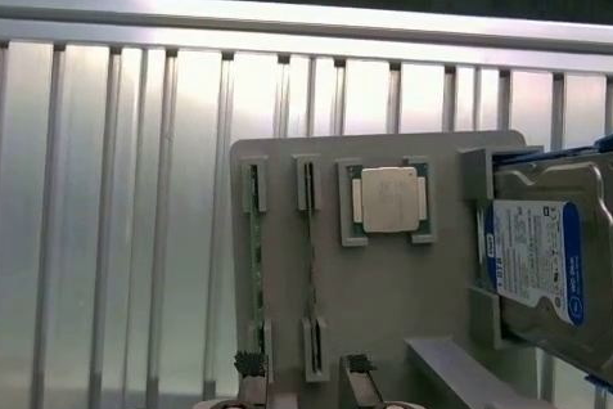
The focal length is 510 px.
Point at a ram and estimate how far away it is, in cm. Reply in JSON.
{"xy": [310, 257], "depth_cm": 34.6}
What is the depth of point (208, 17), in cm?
35.7
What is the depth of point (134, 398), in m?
0.35
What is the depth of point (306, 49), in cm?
35.9
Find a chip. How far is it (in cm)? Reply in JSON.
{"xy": [388, 198], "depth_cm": 33.7}
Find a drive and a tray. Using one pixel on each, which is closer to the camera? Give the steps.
Drive: pixel (551, 265), depth ≈ 25.8 cm
Tray: pixel (383, 304), depth ≈ 34.8 cm
Depths: 25.8 < 34.8
Answer: drive
